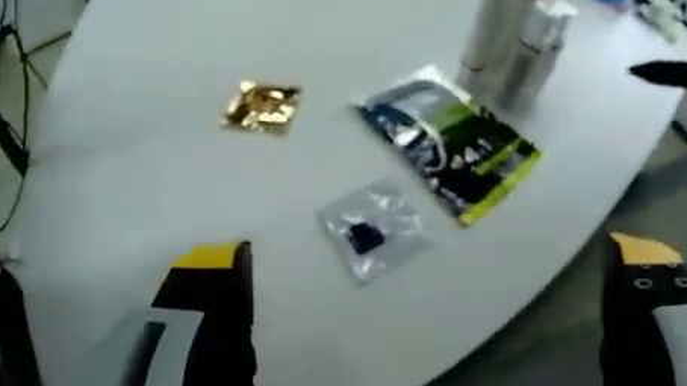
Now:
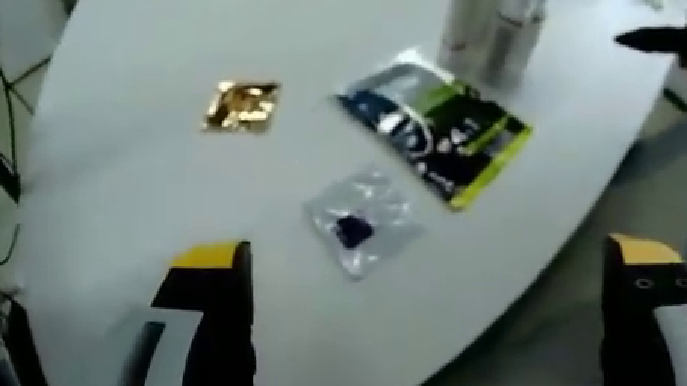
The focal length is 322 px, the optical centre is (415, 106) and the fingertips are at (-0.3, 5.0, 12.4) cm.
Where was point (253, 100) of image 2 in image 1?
[274, 103]
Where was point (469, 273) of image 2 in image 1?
[473, 287]
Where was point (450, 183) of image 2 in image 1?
[460, 200]
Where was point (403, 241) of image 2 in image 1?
[412, 251]
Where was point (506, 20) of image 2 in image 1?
[526, 46]
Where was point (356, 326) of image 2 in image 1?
[359, 329]
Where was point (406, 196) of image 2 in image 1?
[417, 208]
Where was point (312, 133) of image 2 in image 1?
[329, 141]
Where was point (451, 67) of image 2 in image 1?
[469, 87]
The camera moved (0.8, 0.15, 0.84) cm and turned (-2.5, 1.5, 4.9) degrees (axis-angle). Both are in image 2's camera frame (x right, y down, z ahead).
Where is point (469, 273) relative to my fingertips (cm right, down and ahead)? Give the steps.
Match in image 1: (473, 287)
Lens distortion: too large to triangulate
Depth ≈ 19.0 cm
Right of the camera ≈ 3.6 cm
Down from the camera ≈ 11.0 cm
Offset = (right, down, depth) - fingertips = (3.6, 11.0, 19.0) - (-0.3, 5.0, 12.4) = (3.9, 6.0, 6.6) cm
Would closing now pinch that exact spot? no
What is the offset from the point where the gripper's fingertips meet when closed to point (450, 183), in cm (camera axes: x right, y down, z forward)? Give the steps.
Match in image 1: (460, 200)
Lens distortion: small
Without the rotation = (460, 200) rotated by (2.5, -1.5, -4.9) degrees = (458, 181)
Disparity in x = 458 - 450 = 8 px, too small to triangulate
Depth ≈ 23.7 cm
Right of the camera ≈ 2.6 cm
Down from the camera ≈ 5.9 cm
Offset = (right, down, depth) - fingertips = (2.6, 5.9, 23.7) - (-0.3, 5.0, 12.4) = (2.9, 0.9, 11.3) cm
Would closing now pinch that exact spot? no
